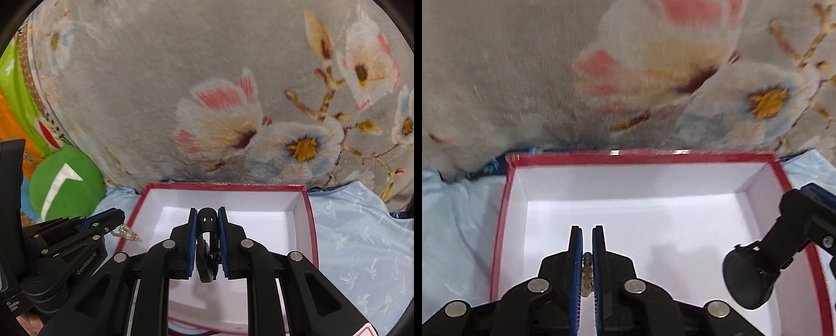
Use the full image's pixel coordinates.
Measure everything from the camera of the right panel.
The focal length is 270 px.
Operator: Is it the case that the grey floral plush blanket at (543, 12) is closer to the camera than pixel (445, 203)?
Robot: yes
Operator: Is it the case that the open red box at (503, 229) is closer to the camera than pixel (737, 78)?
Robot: yes
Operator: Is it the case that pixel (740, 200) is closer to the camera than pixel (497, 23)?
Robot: no
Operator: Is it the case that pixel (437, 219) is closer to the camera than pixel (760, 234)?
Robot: yes
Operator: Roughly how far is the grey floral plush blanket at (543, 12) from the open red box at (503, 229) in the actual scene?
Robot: Best guess: 0.203 metres.
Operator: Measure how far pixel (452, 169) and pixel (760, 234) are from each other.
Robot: ~0.475 metres
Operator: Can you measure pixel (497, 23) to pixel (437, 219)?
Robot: That's roughly 0.265 metres.
